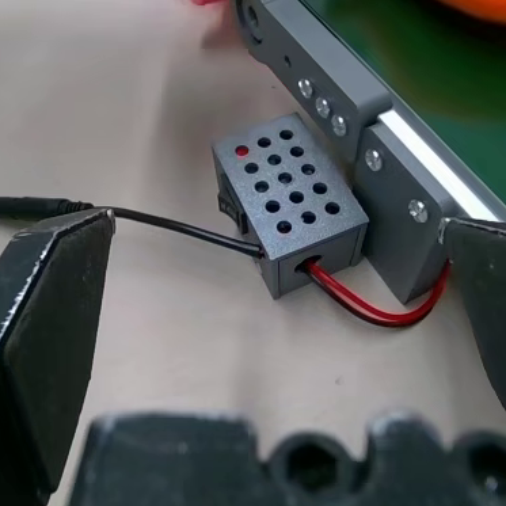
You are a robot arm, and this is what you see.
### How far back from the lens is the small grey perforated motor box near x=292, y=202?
0.195 m.

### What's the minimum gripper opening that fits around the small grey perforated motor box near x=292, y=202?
0.044 m.

